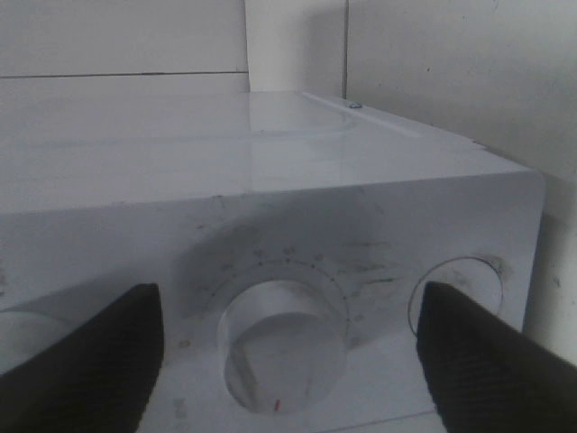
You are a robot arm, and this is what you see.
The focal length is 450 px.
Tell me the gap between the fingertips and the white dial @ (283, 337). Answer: 0.9 cm away.
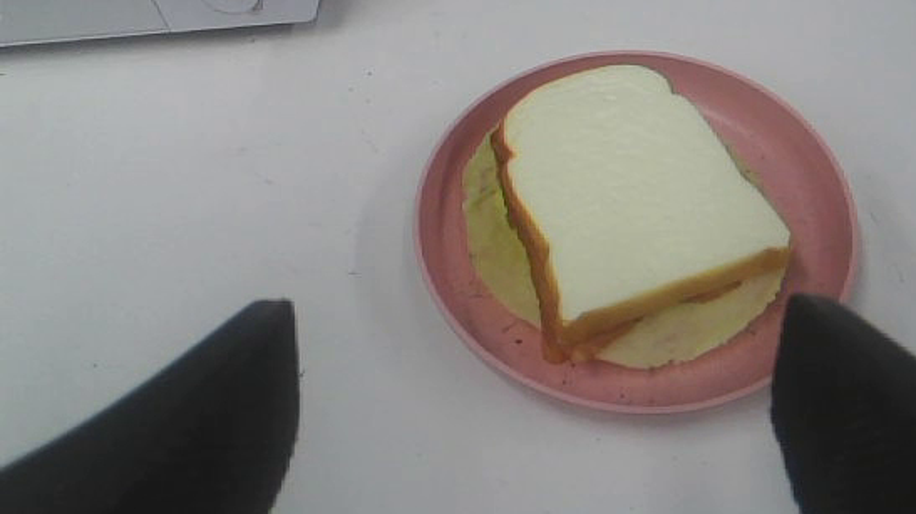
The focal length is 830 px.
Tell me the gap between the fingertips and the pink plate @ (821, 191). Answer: 32.3 cm away.
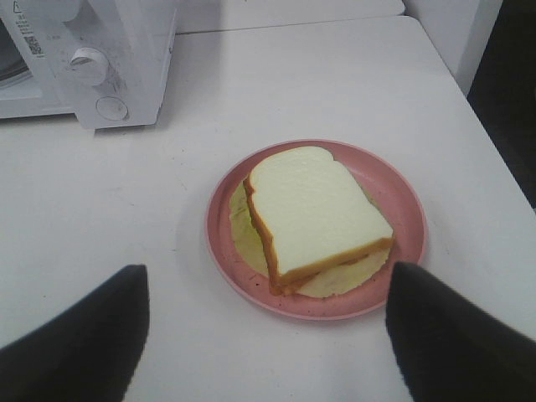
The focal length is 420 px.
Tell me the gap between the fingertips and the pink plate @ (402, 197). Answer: 33.1 cm away.
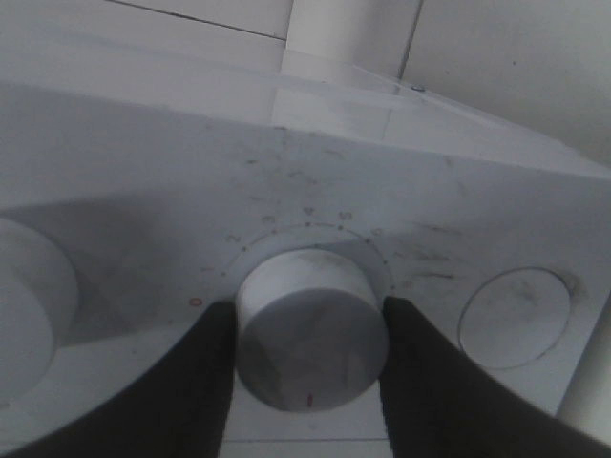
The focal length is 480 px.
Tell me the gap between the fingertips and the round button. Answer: 6.6 cm away.
